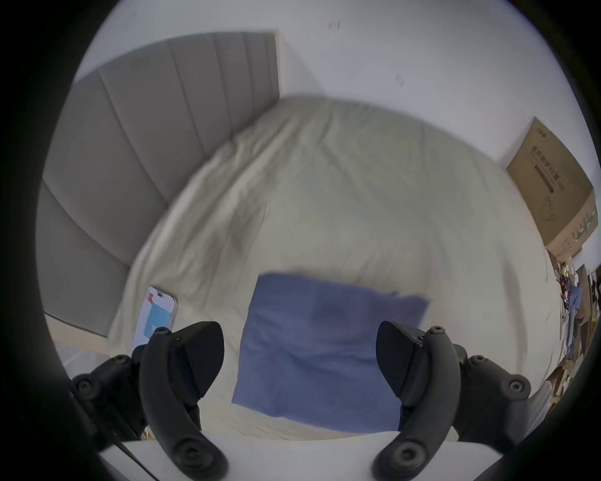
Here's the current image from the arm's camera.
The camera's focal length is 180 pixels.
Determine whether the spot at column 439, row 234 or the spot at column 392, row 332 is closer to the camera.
spot at column 392, row 332
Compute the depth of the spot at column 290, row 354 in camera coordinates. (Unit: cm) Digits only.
20.2
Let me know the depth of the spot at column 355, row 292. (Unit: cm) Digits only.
24.0
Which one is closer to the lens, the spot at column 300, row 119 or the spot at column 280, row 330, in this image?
spot at column 280, row 330
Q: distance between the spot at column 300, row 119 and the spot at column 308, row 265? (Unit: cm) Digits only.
55.1
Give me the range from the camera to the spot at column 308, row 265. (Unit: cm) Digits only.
27.4
